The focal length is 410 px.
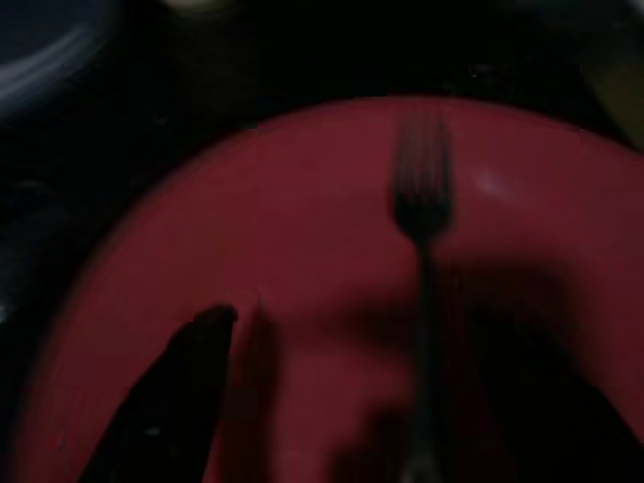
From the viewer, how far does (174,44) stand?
0.271 metres

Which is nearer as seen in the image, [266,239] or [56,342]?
[56,342]

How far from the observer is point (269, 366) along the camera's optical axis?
0.127 m

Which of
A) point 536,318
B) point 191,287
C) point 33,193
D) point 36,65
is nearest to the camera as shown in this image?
point 536,318

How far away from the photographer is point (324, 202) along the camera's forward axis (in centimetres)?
15.5

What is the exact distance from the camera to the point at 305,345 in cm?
12.9

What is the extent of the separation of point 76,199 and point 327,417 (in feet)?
0.488

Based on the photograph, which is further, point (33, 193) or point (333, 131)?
point (33, 193)

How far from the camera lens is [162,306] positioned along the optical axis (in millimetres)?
131

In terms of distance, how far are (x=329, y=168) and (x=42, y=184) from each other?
14.1 centimetres

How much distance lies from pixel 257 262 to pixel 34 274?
0.299 feet

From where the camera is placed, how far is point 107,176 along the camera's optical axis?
193 mm

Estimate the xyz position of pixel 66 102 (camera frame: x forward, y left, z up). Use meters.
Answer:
(0.239, 0.152, 0.081)

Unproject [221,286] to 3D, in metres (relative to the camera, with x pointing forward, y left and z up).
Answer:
(0.139, 0.035, -0.016)

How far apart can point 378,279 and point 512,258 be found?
0.152 feet

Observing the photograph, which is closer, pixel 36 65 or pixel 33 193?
pixel 33 193

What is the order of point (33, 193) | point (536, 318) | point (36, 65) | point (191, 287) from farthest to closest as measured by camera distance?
point (36, 65) → point (33, 193) → point (191, 287) → point (536, 318)

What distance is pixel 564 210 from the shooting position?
139 mm

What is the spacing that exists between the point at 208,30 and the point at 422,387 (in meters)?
0.270

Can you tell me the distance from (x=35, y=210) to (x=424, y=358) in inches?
6.99

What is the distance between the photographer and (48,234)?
17.2 centimetres

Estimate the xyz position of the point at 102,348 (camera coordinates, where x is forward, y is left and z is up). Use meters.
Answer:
(0.118, 0.065, -0.031)

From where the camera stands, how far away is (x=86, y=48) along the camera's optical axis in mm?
250
